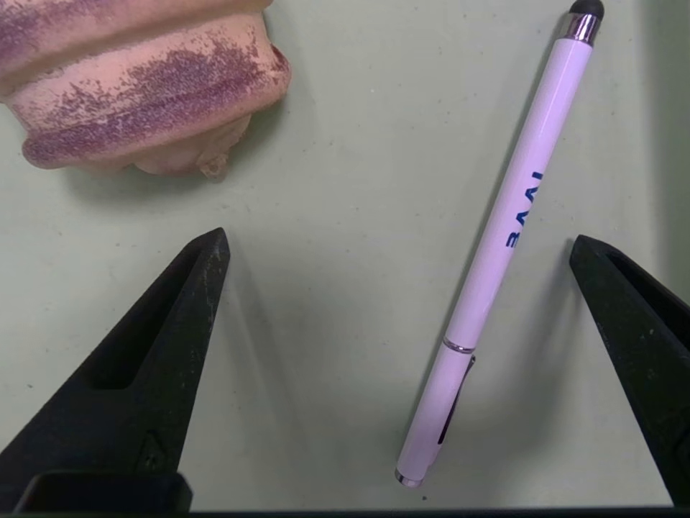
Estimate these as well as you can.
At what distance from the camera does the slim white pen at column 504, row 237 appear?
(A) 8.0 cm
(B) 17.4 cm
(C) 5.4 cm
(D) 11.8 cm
D
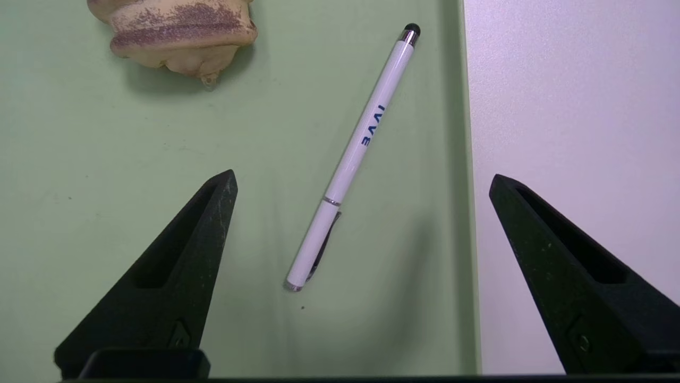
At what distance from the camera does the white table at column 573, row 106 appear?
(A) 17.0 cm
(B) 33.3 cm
A
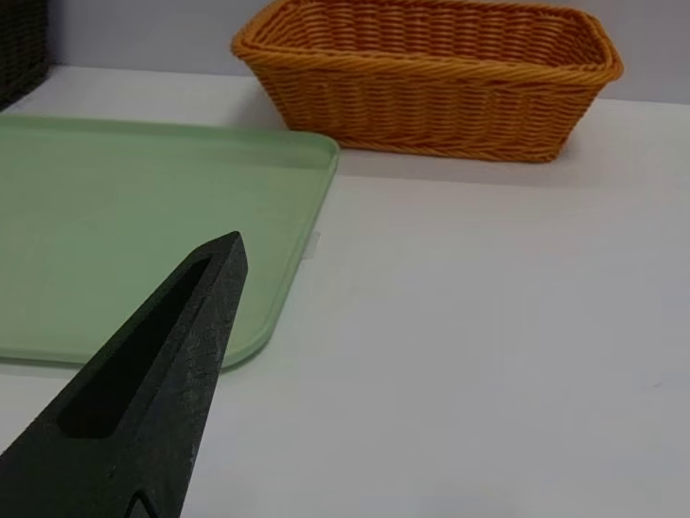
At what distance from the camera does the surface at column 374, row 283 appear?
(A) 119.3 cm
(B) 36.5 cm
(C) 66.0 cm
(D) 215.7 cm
B
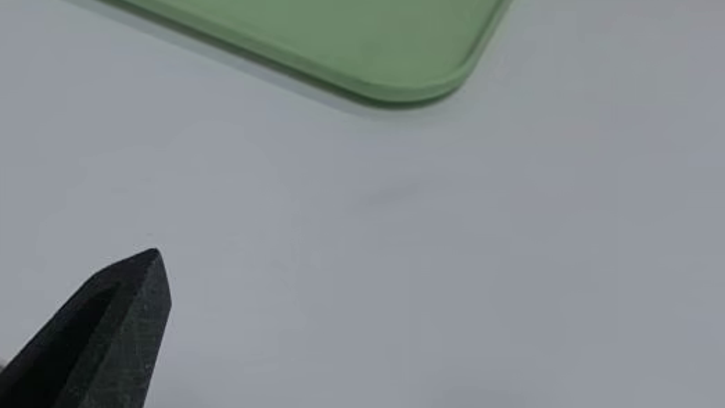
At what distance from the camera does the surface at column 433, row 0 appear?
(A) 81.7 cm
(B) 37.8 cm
B
